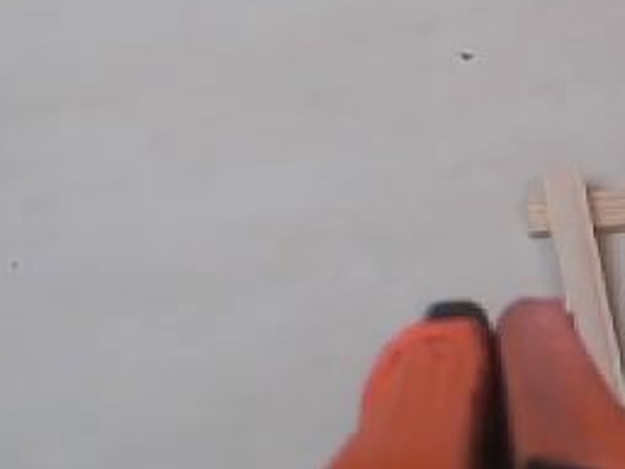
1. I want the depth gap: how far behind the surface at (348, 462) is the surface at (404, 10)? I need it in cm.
about 51.2 centimeters
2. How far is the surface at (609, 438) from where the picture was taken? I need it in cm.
about 9.0 centimeters
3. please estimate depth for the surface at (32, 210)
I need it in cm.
about 53.0 centimeters
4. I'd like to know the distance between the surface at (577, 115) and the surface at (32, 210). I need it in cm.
about 24.7 centimeters
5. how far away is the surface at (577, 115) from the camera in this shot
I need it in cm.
about 55.9 centimeters
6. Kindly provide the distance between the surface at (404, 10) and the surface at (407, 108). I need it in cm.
about 6.6 centimeters
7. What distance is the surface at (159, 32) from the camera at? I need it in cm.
about 59.2 centimeters
